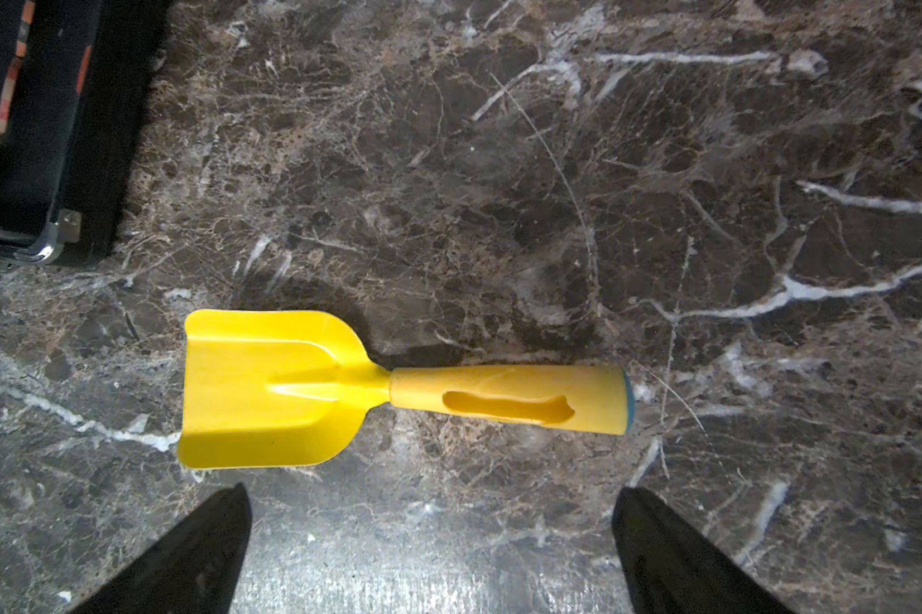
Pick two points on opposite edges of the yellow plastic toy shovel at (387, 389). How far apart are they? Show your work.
True size ≈ 20.0 cm
Edges: (185, 389), (630, 389)
Size in pixels = 630 - 185 = 445 px
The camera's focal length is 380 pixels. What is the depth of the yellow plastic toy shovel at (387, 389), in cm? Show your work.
Depth = focal length * true size / size in pixels = 380 * 20.0 / 445 = 17.1 cm
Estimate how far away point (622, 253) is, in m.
0.184
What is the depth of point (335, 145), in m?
0.206
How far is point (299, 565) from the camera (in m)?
0.187
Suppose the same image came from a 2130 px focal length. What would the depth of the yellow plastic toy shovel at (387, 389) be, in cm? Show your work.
Depth = focal length * true size / size in pixels = 2130 * 20.0 / 445 = 95.7 cm
